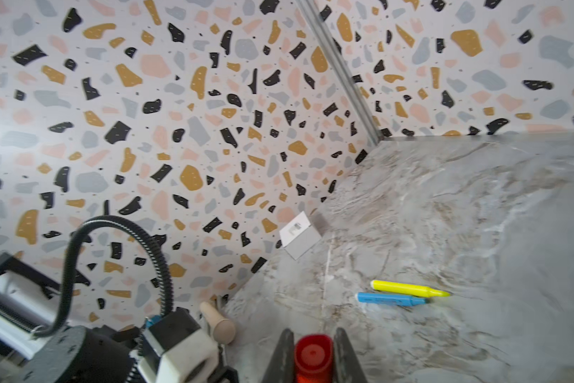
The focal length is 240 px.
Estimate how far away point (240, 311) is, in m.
0.62
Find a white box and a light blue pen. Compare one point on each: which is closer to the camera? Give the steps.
White box: at (301, 235), depth ≈ 60.6 cm
Light blue pen: at (366, 297), depth ≈ 40.1 cm
Compare the depths: 40.1 < 60.6
Closer to the camera: light blue pen
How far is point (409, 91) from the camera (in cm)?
62.7
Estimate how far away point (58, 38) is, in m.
0.51
